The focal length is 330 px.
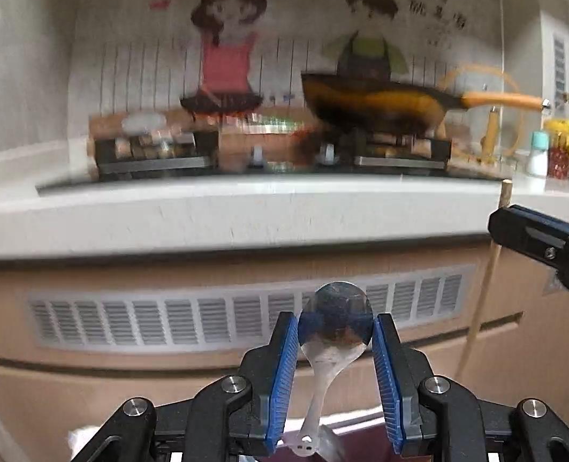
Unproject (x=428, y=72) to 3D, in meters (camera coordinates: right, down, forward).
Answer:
(0.421, -0.489, 0.846)

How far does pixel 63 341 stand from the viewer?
325mm

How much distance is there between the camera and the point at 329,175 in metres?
0.353

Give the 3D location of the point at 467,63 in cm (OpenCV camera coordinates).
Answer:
(57.2, -55.6, 84.9)

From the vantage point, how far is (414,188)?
31.3 centimetres

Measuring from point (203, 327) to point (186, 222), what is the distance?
0.129 meters

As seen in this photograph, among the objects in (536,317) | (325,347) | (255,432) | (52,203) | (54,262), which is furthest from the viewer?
(536,317)

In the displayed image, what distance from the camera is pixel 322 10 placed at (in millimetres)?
756

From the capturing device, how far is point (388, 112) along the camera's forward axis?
1.641 ft

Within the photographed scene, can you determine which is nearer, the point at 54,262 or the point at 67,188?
the point at 54,262

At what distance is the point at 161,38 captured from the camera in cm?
72.2

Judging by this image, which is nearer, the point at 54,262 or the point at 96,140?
the point at 54,262

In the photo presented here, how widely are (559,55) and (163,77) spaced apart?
4.009ft

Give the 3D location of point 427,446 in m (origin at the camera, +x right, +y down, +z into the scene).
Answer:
(0.032, 0.052, 0.060)

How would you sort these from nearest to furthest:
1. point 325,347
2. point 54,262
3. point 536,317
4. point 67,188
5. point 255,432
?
point 255,432, point 325,347, point 54,262, point 67,188, point 536,317

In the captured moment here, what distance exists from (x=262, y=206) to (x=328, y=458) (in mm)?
251

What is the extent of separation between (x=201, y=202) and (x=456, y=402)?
0.257 m

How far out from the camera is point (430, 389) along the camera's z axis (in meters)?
0.070

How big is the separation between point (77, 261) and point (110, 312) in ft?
0.219

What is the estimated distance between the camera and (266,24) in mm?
752

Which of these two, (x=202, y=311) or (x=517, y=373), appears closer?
(x=202, y=311)

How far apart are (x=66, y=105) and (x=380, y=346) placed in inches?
38.64

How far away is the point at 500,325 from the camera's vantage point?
0.450 meters
